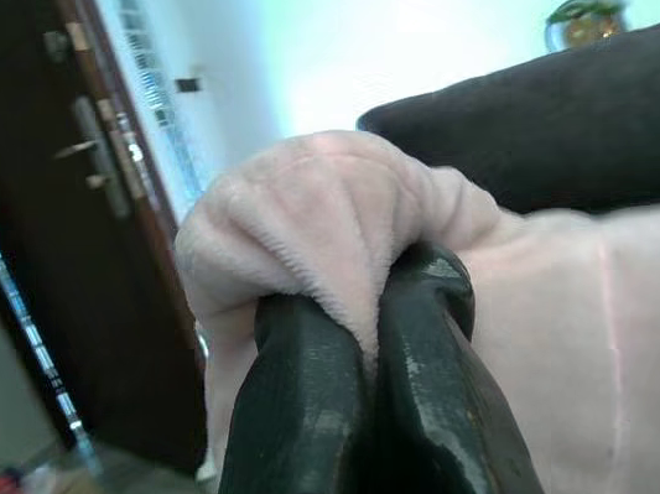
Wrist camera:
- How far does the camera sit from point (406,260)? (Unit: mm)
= 87
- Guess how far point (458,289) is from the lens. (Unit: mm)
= 81
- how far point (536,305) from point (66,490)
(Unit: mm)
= 1079
